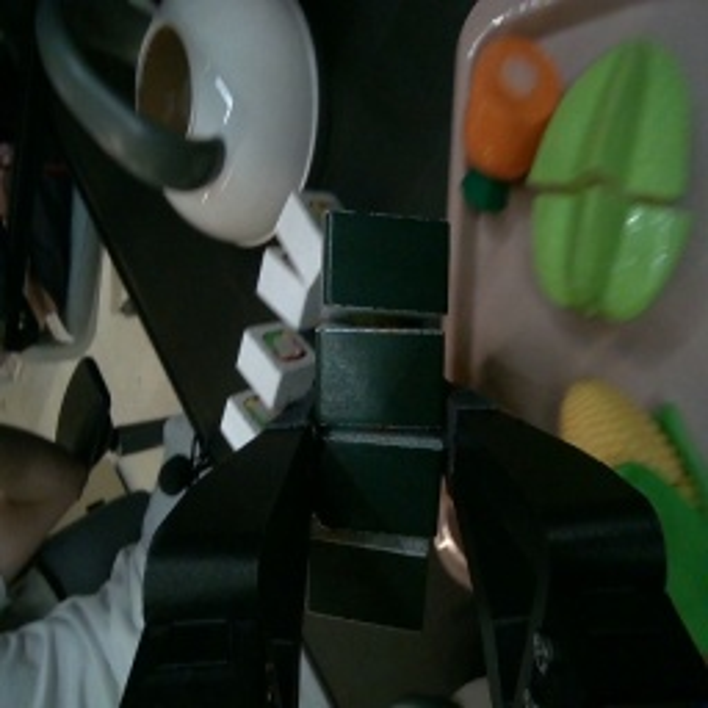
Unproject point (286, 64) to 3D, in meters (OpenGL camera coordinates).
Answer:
(-0.038, 0.123, -0.244)

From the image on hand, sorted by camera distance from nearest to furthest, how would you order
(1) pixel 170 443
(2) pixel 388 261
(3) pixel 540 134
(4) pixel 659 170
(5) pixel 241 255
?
(2) pixel 388 261 < (4) pixel 659 170 < (3) pixel 540 134 < (5) pixel 241 255 < (1) pixel 170 443

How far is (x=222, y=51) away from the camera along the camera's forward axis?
229 millimetres

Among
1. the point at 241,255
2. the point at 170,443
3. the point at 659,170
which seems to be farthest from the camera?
the point at 170,443

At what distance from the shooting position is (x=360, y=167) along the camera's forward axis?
0.256 m

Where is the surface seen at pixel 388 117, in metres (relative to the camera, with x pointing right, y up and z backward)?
(0.020, 0.100, -0.242)

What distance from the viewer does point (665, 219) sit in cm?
14.2

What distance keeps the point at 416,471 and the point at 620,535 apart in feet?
0.169

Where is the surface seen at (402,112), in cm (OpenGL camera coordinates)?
(2.7, 10.0, -23.6)

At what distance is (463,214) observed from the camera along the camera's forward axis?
207mm

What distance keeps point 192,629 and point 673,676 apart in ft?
0.242

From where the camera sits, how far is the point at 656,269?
0.475 feet

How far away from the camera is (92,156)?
19.79 inches

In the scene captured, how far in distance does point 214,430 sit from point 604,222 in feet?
1.044

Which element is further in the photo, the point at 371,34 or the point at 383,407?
the point at 371,34

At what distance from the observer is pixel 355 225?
0.370 ft

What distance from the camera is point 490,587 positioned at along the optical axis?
0.344 feet

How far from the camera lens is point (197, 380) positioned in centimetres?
38.6

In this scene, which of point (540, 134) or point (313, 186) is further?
point (313, 186)

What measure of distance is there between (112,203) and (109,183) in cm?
1.8

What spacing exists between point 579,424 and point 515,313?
0.054 m

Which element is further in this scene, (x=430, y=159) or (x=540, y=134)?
(x=430, y=159)

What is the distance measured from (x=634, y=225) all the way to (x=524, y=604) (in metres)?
0.104
